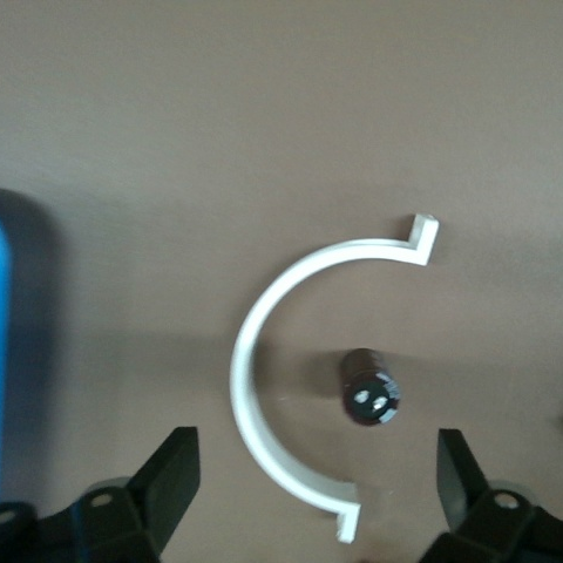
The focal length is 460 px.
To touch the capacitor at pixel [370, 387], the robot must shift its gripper 22 mm right, 6 mm up and 66 mm forward.
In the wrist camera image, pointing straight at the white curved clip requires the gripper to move down.
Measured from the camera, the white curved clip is 267 mm away.
